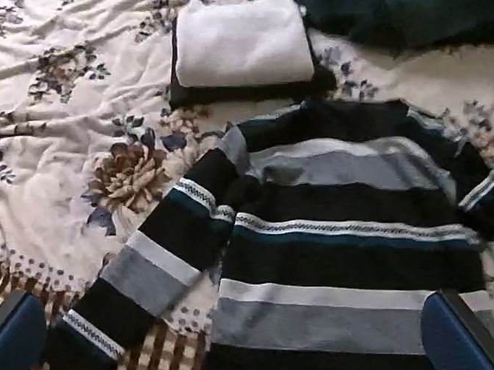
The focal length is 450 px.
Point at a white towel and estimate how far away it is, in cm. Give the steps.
Pixel: (251, 42)
Opposite edges: (176, 48), (306, 32)
Apparent size = √((306 − 176)² + (48 − 32)²) = 131 px
Actual size ≈ 22.6 cm
Depth = focal length × actual size / apparent size = 450 × 22.6 / 131 = 77.6 cm
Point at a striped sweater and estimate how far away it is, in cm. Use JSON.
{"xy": [333, 212], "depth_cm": 63.7}
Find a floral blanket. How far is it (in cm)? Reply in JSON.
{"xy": [29, 135], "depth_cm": 76.6}
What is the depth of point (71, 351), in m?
0.535
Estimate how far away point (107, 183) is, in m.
0.697
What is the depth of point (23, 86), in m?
0.840
